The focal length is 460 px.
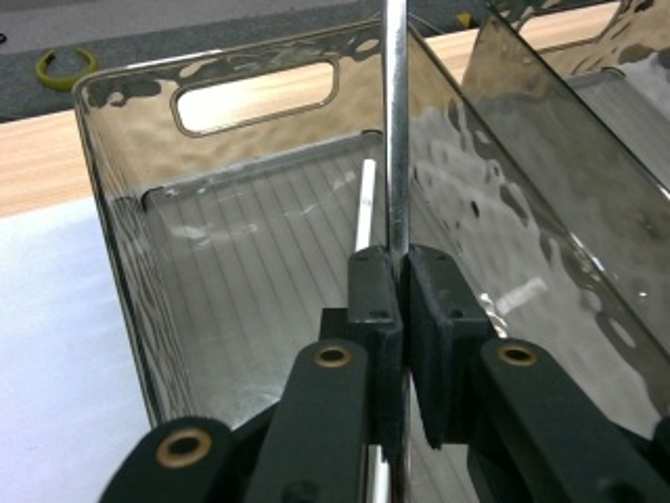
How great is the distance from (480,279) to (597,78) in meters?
0.212

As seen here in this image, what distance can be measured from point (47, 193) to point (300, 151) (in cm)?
15.1

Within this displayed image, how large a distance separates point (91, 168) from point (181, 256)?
7.7 cm

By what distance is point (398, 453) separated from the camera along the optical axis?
91mm

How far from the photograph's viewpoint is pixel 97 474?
0.184 m

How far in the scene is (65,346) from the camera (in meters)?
0.209

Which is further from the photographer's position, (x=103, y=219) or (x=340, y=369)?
(x=103, y=219)

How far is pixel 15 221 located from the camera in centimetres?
24.3

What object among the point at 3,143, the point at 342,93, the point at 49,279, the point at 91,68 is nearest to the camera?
the point at 49,279

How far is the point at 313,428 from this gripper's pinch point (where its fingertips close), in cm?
6.1

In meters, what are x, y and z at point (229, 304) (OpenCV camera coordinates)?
(-0.051, 0.026, 0.223)

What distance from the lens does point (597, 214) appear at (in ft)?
0.690

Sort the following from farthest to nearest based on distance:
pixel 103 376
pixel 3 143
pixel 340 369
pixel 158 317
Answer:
pixel 3 143 > pixel 103 376 > pixel 158 317 > pixel 340 369

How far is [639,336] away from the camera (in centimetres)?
14.8

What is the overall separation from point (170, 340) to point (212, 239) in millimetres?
65

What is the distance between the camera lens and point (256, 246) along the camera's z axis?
0.240m

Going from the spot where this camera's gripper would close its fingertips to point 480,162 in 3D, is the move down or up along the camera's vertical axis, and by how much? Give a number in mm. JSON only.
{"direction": "up", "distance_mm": 48}

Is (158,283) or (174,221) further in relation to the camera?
(174,221)

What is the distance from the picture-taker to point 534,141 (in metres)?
0.235

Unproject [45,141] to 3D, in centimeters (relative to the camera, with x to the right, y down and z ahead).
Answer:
(-18.4, -7.0, 29.7)

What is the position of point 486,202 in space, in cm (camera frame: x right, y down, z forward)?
(7.0, -2.3, 20.5)

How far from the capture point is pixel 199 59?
8.08 inches

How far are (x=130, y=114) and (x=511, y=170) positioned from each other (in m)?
0.171

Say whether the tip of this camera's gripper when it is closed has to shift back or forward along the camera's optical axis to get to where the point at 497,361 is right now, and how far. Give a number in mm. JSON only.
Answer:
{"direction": "back", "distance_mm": 45}

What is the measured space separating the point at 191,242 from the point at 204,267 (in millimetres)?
17

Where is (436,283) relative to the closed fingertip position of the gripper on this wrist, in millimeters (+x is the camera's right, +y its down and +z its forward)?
(4, -1, -26)

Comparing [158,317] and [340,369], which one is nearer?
[340,369]
